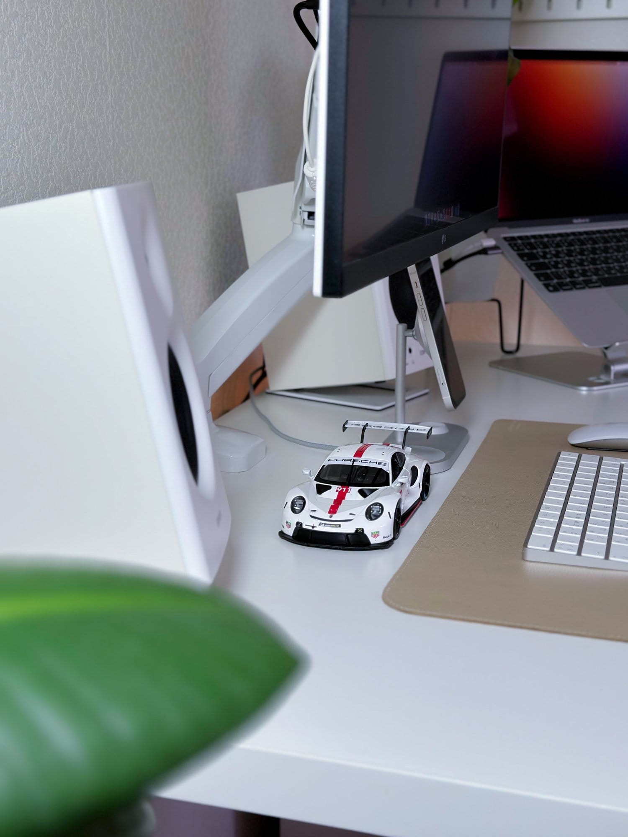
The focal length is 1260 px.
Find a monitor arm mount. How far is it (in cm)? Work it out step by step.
Location: (259, 299)
Opposite edges: (219, 467), (316, 52)
Size in pixels = sqrt((316 - 219)^2 + (467 - 52)^2) = 426 px
True size: about 41.0 cm
Distance = focal length * true size / size in pixels = 1260 * 41.0 / 426 = 121.3 cm
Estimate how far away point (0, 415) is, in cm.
93.0
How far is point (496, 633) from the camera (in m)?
0.94
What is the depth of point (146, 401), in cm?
89.9
